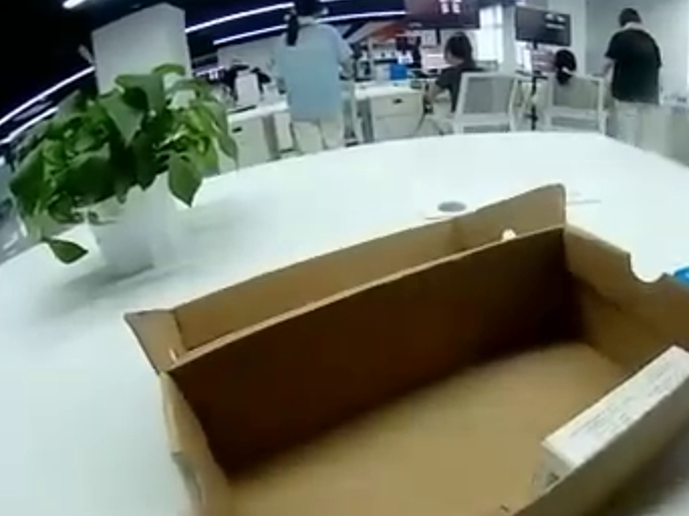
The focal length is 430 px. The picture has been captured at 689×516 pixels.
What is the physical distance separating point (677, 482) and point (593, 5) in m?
6.03

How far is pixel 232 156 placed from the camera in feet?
2.16

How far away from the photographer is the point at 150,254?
59.9 centimetres

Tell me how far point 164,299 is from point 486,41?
579.7 centimetres

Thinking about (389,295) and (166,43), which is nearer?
(389,295)

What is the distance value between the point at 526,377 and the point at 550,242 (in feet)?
0.34

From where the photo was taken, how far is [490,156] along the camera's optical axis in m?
0.86

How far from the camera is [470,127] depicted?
2.55 metres

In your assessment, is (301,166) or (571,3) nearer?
(301,166)

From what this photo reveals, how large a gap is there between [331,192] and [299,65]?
84.54 inches

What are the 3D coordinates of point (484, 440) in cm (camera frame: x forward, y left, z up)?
(23.1, -8.4, -11.0)

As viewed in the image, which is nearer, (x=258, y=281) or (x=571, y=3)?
(x=258, y=281)

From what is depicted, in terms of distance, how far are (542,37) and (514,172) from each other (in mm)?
2967

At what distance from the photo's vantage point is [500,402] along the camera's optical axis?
10.09 inches

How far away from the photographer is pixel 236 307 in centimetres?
37.3

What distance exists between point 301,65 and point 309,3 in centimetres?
44.2

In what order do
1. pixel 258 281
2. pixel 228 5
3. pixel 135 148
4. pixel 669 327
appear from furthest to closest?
pixel 228 5
pixel 135 148
pixel 258 281
pixel 669 327

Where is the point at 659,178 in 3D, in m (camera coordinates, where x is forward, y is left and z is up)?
(0.691, -0.627, 0.201)

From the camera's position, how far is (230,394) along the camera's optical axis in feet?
0.75

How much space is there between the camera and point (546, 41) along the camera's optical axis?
9.448 feet

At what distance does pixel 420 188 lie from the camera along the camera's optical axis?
2.296 ft

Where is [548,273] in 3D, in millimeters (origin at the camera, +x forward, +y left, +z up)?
(295, -153, -8)

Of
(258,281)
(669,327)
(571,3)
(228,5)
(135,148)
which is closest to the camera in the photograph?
(669,327)
